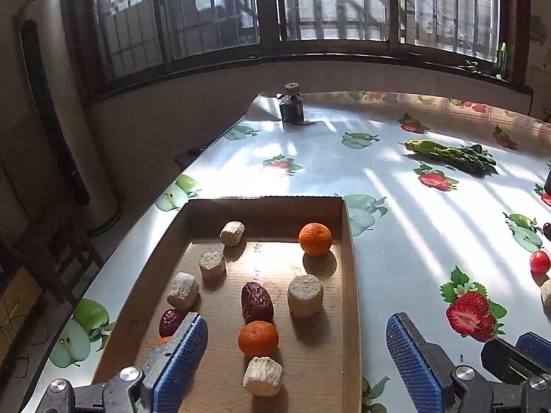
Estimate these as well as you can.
1. Suppose something hits the red tomato located at (536, 256) on the side opposite the orange located at (315, 236). Does the red tomato located at (536, 256) move left or right in the image? Answer in JSON.
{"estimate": "left"}
2. If the red tomato located at (536, 256) were shoved to the right across the picture, would it head toward the edge or the middle? Answer in JSON.
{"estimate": "the edge"}
